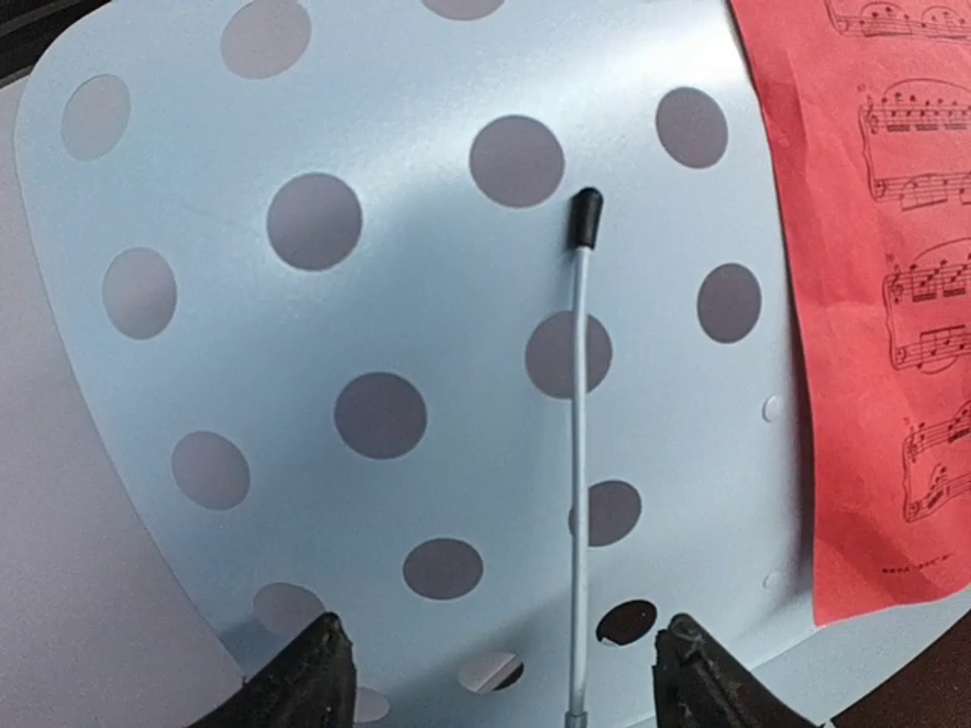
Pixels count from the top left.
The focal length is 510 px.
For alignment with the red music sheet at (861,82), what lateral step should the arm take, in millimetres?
I'd say 98 mm right.
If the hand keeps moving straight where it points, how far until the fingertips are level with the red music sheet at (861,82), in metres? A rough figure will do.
Approximately 0.06 m.
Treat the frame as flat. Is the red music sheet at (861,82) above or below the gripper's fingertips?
In the frame, the red music sheet at (861,82) is above the gripper's fingertips.
